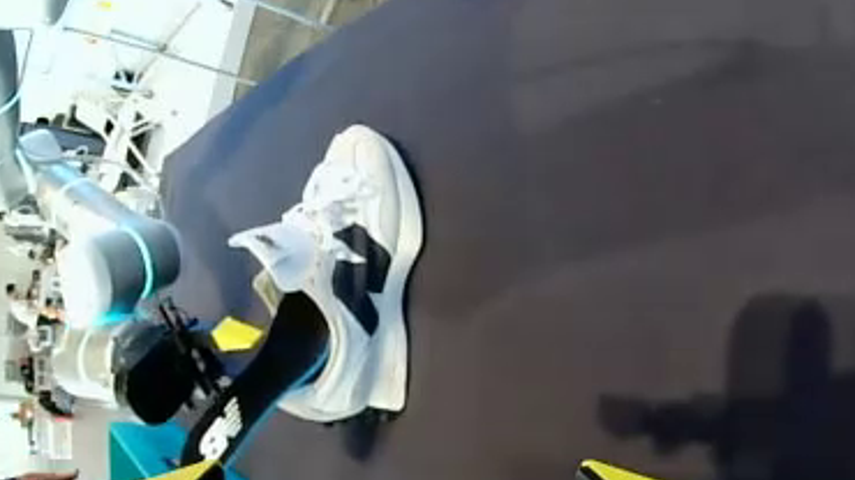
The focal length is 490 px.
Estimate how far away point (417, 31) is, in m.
0.50
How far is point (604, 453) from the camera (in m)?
0.31
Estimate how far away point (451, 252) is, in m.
0.43
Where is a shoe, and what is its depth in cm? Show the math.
Pixel: (343, 250)
Edge pixels: (310, 176), (382, 410)
Span in the image = sqrt((382 - 310)^2 + (410 - 176)^2) = 245 px
Physical span ≈ 22.6 cm
Depth = focal length * physical span / span in the image = 490 * 22.6 / 245 = 45.2 cm
